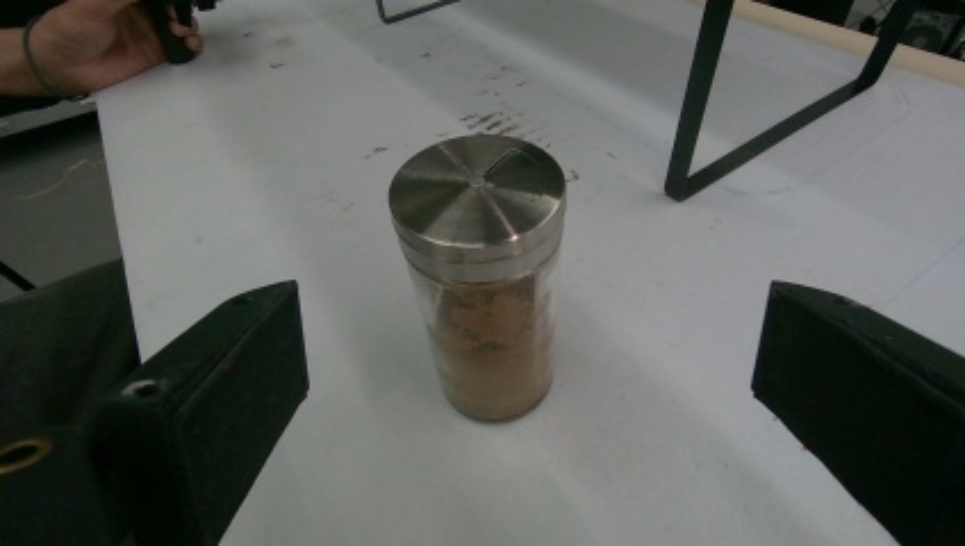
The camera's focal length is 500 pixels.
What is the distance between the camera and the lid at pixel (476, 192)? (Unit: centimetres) 13.3 centimeters.
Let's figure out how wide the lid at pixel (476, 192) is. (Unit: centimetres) 4.6 centimeters.
